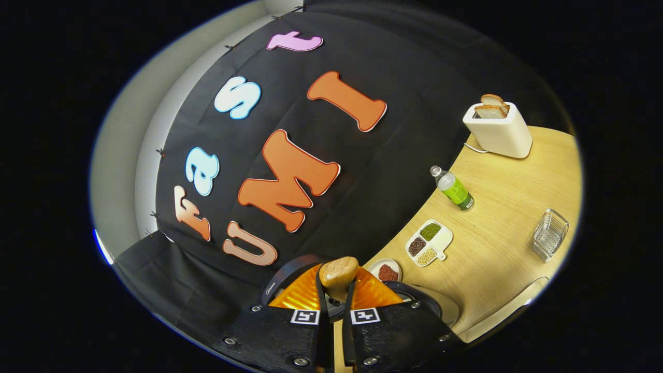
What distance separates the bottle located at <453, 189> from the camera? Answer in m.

I'd say 0.360 m.

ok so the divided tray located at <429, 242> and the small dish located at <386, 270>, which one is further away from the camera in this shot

I think the small dish.

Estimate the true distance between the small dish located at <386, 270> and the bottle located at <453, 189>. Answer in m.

approx 0.430 m

